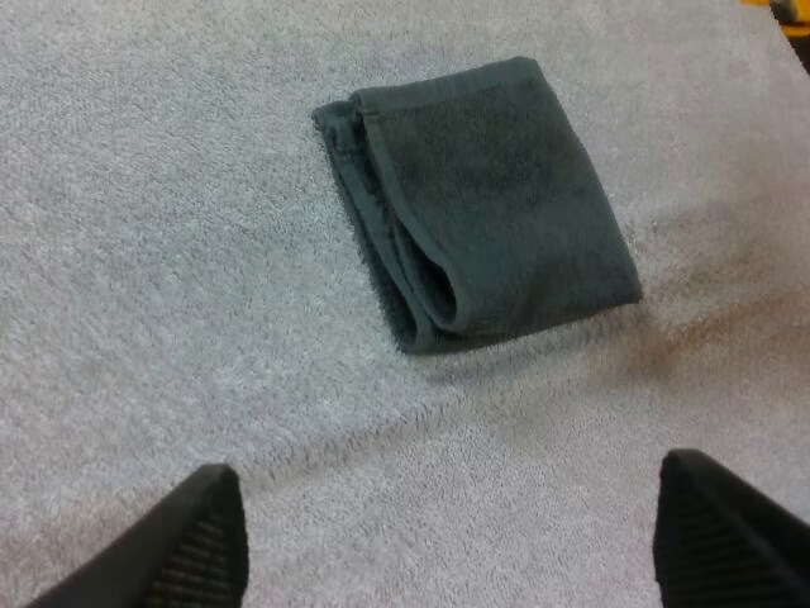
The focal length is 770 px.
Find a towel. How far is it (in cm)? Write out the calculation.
Pixel: (487, 231)
Edge pixels: (433, 79), (525, 332)
Size in pixels = sqrt((525 - 433)^2 + (332 - 79)^2) = 269 px
True size ≈ 14.7 cm
Depth = focal length * true size / size in pixels = 770 * 14.7 / 269 = 42.1 cm
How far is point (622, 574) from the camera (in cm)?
38.1
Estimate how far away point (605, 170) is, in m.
0.480
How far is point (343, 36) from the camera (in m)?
0.424
